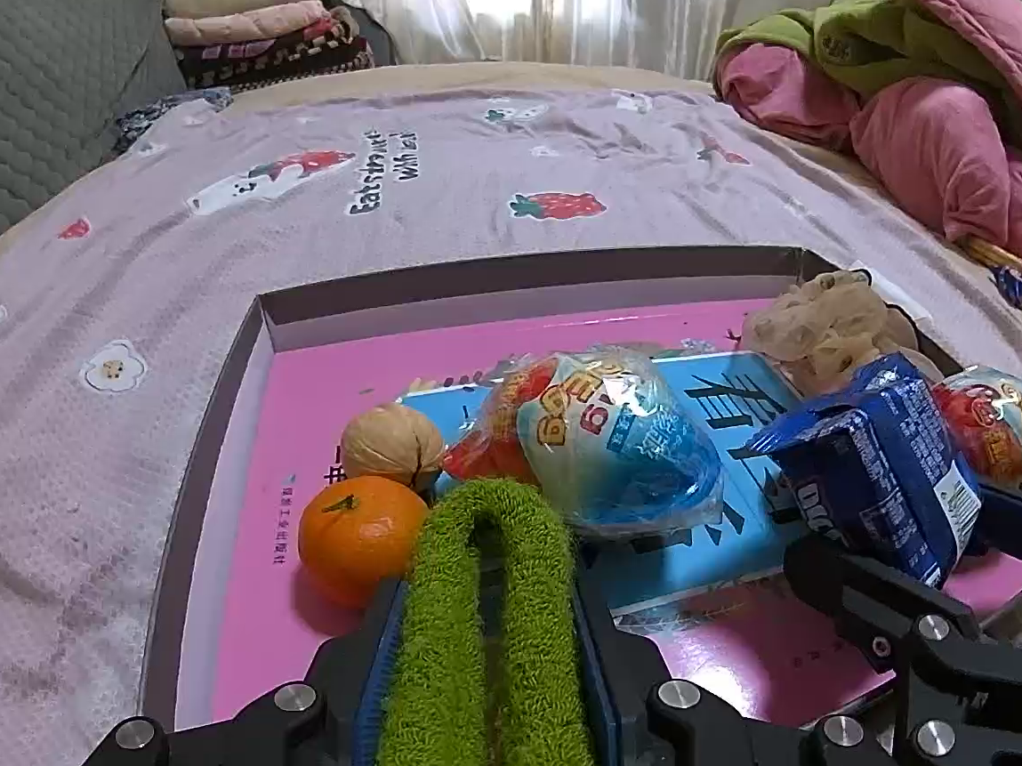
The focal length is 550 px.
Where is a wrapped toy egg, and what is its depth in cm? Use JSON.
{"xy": [612, 447], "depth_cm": 12.8}
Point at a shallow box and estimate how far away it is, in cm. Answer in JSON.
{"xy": [527, 263], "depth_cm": 25.5}
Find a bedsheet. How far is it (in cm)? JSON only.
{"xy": [56, 420], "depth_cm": 19.9}
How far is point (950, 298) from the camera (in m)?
0.302
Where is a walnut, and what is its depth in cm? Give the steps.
Location: (393, 447)
Opposite edges: (342, 432), (441, 459)
Size in the image = sqrt((441 - 342)^2 + (459 - 432)^2) = 103 px
Real size ≈ 3.2 cm
Distance from the camera = focal length * real size / size in the image = 550 * 3.2 / 103 = 17.1 cm
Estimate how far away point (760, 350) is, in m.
0.206
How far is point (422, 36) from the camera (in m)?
1.974
